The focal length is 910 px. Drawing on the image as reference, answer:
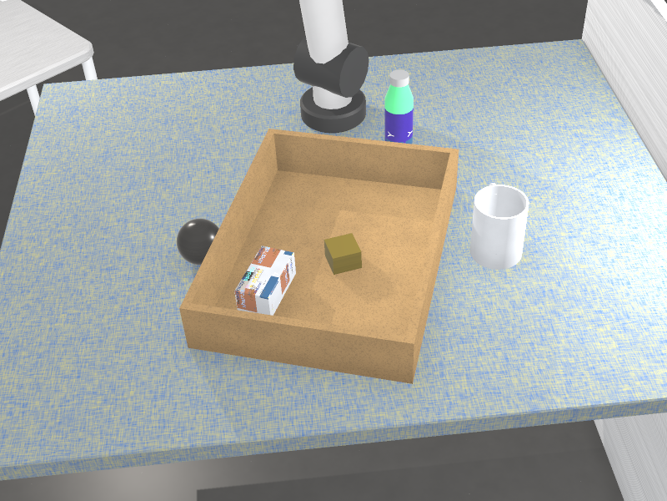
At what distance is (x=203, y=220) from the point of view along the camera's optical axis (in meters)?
1.296

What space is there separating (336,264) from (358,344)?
0.620 ft

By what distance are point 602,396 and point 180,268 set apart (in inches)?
23.83

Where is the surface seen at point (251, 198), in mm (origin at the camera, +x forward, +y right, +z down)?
(1353, -122, -77)

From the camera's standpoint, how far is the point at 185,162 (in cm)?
150.5

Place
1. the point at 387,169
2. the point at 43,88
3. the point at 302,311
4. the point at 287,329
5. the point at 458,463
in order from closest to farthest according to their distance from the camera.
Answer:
the point at 287,329, the point at 302,311, the point at 387,169, the point at 43,88, the point at 458,463

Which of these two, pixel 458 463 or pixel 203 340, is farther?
pixel 458 463

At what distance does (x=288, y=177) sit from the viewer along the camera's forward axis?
57.46 inches

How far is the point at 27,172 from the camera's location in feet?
4.925

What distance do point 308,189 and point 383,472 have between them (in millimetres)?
685

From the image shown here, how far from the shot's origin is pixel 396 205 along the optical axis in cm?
139.7

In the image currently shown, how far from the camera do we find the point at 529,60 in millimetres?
1698

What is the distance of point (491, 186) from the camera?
4.193 feet

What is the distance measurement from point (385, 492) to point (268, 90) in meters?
0.810

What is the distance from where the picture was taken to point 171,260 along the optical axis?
132.9 cm

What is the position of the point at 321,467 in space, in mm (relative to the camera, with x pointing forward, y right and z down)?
(1845, -24, 438)

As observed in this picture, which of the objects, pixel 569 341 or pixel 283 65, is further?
pixel 283 65
